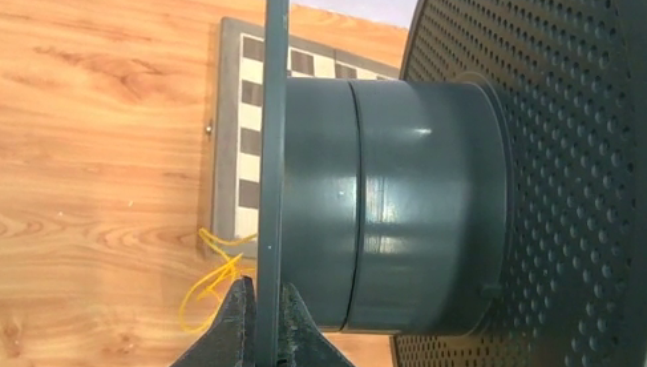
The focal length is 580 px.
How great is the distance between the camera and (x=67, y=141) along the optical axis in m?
0.530

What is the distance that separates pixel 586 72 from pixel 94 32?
0.573m

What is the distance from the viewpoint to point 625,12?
115mm

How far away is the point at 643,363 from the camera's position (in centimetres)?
9.9

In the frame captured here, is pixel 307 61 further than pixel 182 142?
Yes

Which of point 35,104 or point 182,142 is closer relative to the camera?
point 35,104

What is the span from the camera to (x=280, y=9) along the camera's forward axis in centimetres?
10.0

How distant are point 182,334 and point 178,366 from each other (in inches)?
17.39

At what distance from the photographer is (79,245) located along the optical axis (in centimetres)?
49.3

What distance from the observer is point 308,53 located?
698 mm

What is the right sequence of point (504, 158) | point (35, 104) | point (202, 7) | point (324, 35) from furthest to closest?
point (324, 35)
point (202, 7)
point (35, 104)
point (504, 158)

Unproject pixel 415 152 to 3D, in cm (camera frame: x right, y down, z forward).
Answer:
(2.3, -0.8, 15.4)

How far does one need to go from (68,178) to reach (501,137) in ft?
1.496

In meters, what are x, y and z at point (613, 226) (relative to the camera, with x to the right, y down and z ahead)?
(0.053, 0.008, 0.110)

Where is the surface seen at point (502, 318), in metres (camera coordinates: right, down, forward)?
(0.044, 0.034, 0.146)

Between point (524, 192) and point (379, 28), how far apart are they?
71.1cm

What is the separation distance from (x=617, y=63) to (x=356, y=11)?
711 mm

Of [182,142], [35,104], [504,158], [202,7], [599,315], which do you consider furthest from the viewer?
[202,7]

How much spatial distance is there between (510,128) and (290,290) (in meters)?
0.070

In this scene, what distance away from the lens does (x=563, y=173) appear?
127mm

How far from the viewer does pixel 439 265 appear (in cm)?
15.2

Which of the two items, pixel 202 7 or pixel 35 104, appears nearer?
pixel 35 104

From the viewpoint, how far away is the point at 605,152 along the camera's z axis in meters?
0.116
